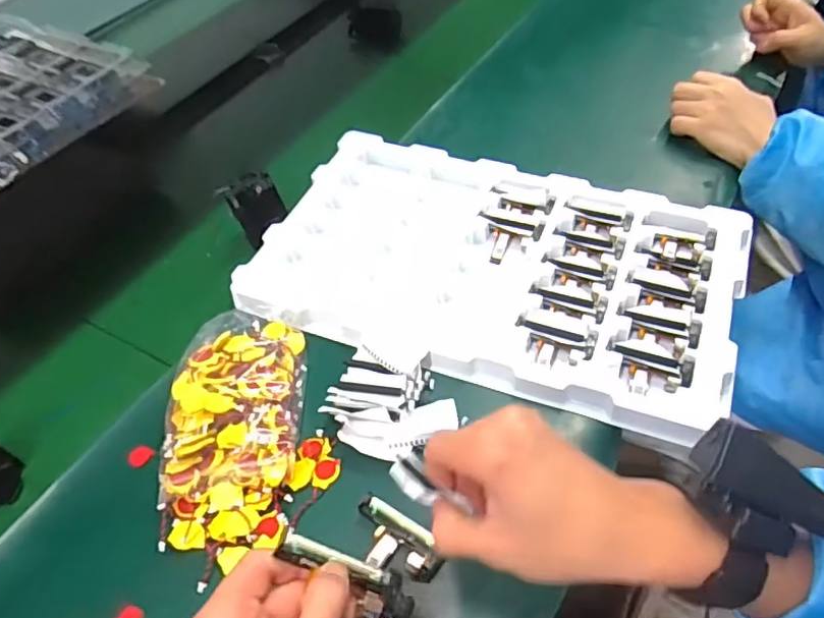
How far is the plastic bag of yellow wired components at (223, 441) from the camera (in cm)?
43.9
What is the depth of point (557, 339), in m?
0.48
